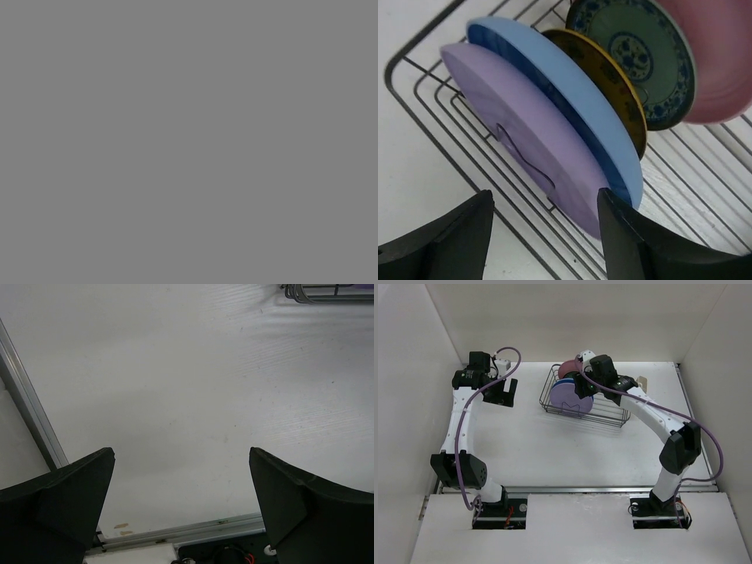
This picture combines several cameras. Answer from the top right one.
Prompt: depth of the dish rack seen at (424, 120)
Give it in millimeters.
Response: Approximately 363 mm.

Prompt: Along the viewing direction, how far away is the spot at pixel (462, 161) in millimeters?
Response: Its depth is about 356 mm.

Prompt: Depth estimate for the spot at pixel (387, 250), please. Give it in millimeters.
Response: Its depth is about 74 mm.

Prompt: The spot at pixel (399, 65) and the spot at pixel (388, 246): which one is nearer to the camera?
Response: The spot at pixel (388, 246).

Prompt: What's the range from the camera to the spot at pixel (561, 23) in millimeters?
Response: It's roughly 376 mm from the lens.

Prompt: From the camera's point of view, is the spot at pixel (690, 203) more than 160 mm away?
Response: yes

Prompt: Depth of the spot at pixel (742, 156) from the viewer in millimeters?
Response: It's roughly 354 mm from the lens.

